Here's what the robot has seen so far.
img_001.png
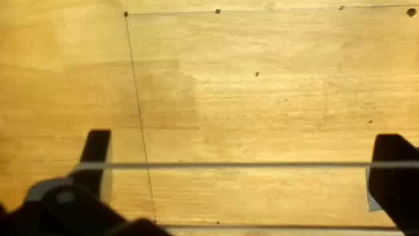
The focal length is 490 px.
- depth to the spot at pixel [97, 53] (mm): 567
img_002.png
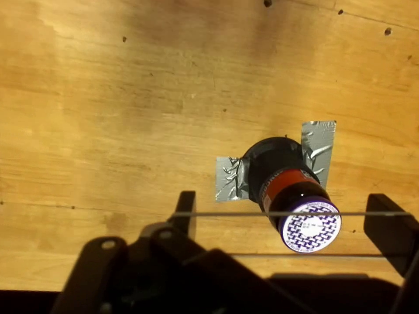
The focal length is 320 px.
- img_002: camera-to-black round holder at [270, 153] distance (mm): 420
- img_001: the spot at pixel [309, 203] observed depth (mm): 663
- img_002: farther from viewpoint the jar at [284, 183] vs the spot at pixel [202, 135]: spot at pixel [202, 135]
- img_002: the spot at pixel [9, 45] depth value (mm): 357
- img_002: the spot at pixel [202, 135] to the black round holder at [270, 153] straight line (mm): 93
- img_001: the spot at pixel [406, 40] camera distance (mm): 541
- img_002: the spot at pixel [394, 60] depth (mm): 407
